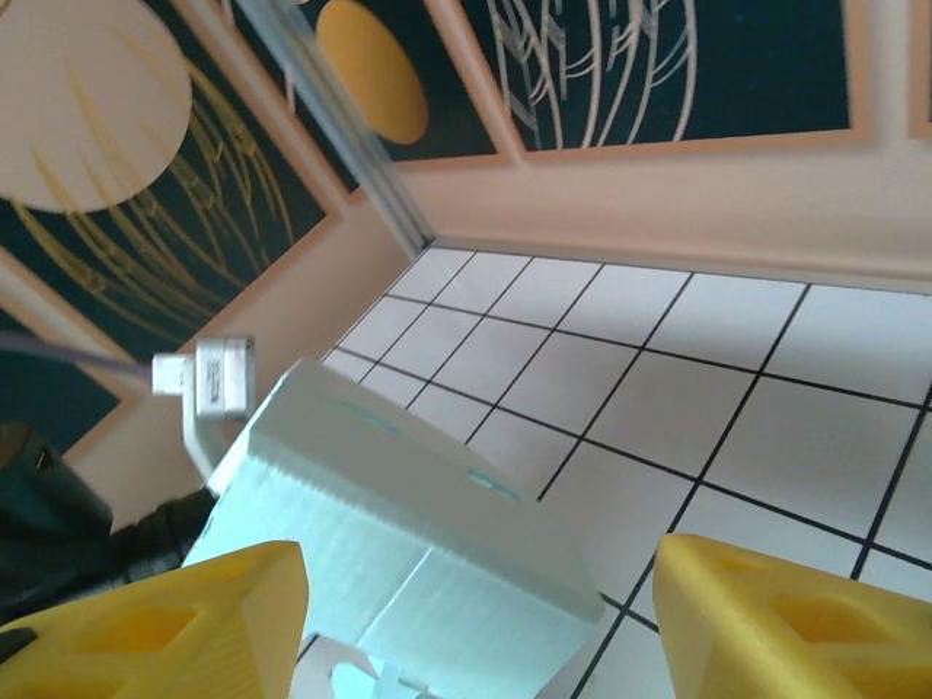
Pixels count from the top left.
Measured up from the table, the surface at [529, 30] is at 22.8 centimetres.
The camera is 35.9 centimetres above the table.
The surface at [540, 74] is 18.9 centimetres above the table.
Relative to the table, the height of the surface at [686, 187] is 6.6 centimetres.
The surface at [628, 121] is 13.4 centimetres above the table.
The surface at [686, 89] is 15.6 centimetres above the table.
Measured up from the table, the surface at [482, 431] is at 0.0 centimetres.
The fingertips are 28.1 centimetres off the table.
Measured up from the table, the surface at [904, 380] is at 0.0 centimetres.
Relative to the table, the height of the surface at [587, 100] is 15.9 centimetres.
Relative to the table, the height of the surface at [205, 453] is 22.4 centimetres.
